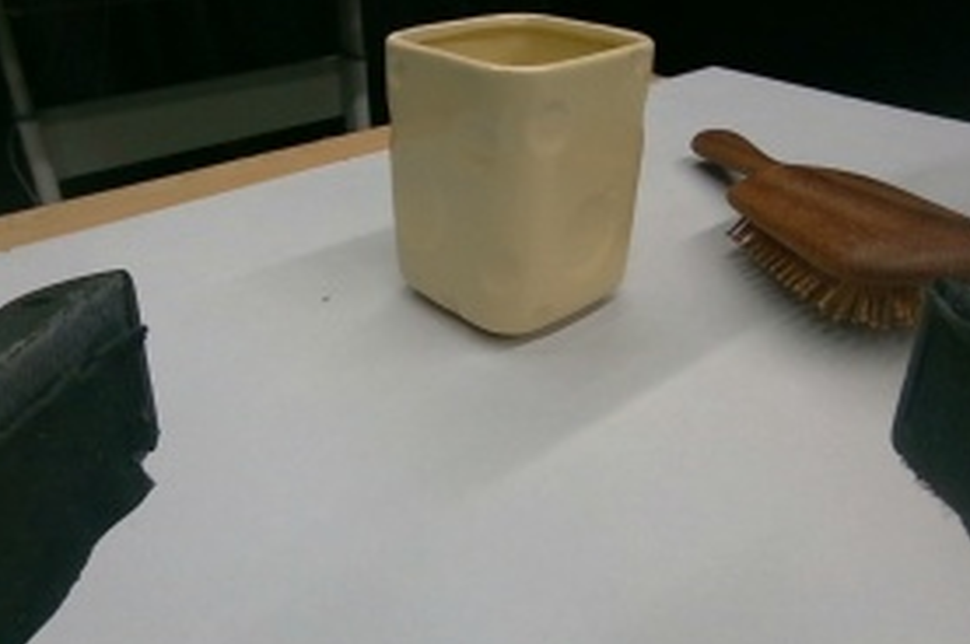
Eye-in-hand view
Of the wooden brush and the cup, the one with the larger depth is the wooden brush.
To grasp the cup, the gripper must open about 97 millimetres.
